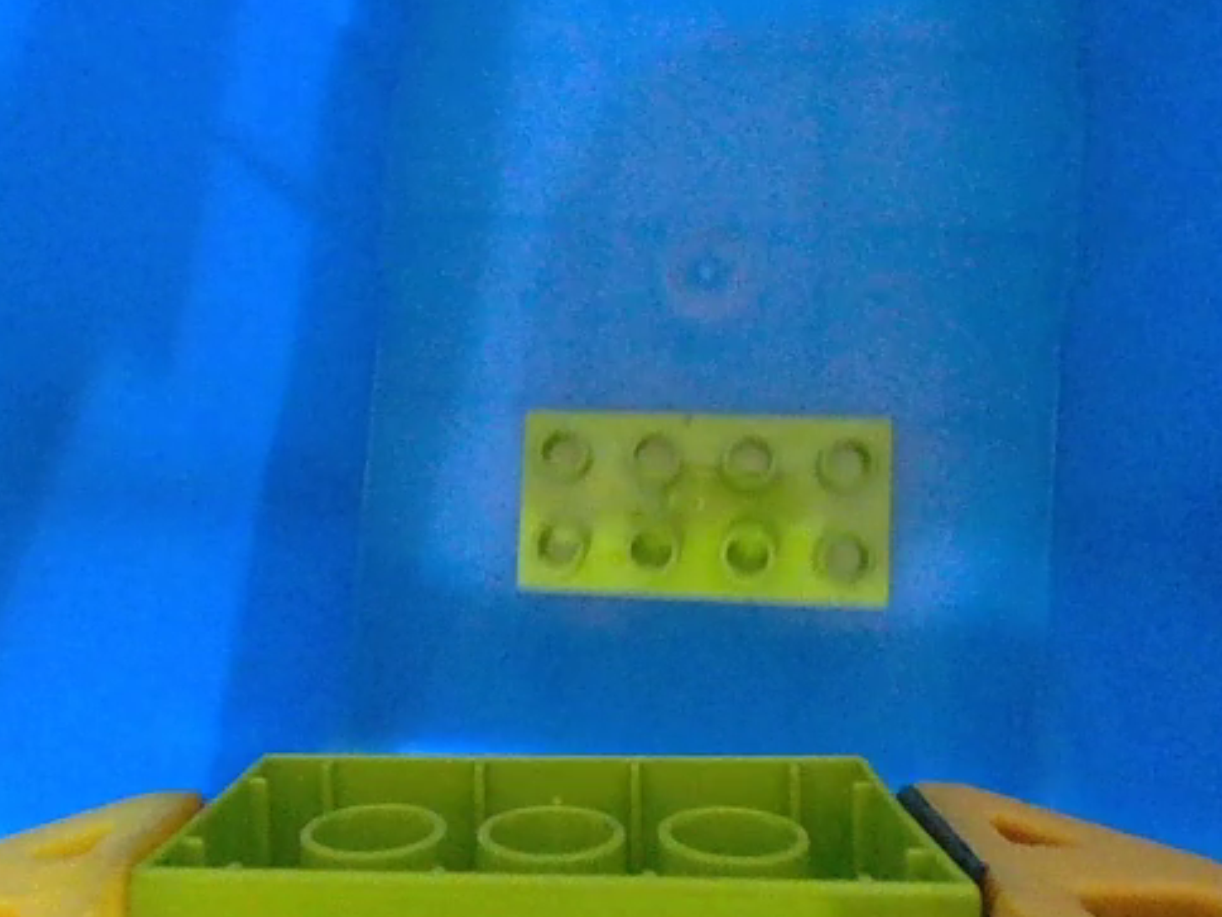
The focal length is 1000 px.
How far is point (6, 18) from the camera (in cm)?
9.7
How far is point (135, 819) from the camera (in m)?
0.084
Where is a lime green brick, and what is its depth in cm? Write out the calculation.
Location: (761, 509)
Edges: (524, 502), (890, 513)
Size in the image = √((890 - 524)² + (513 - 502)²) = 366 px
Real size ≈ 6.3 cm
Distance = focal length · real size / size in the image = 1000 · 6.3 / 366 = 17.2 cm
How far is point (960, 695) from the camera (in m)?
0.172
